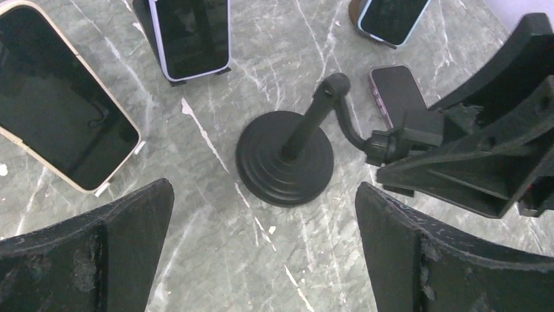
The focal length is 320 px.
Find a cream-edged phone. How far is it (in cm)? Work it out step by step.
Position in the image: (46, 105)
Edge pixels: (1, 133), (86, 62)
Size in the image = √((86 - 1)² + (133 - 62)²) = 111 px
Actual size ≈ 7.5 cm
Depth = focal length · actual size / size in the image = 320 · 7.5 / 111 = 21.6 cm
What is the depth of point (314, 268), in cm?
33.4
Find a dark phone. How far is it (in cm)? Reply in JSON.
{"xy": [395, 94], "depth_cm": 43.8}
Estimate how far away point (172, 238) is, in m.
0.306
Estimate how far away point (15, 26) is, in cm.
20.1
